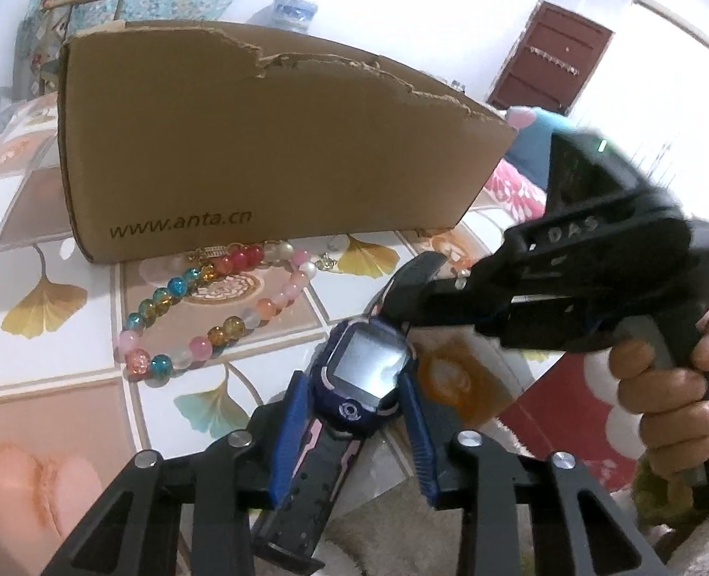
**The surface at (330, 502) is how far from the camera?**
8.3 centimetres

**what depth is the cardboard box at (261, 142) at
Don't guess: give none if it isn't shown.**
12.2 centimetres

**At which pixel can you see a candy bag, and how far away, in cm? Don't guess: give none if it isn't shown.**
none

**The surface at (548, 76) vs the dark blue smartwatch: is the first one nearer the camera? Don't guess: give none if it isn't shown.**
No

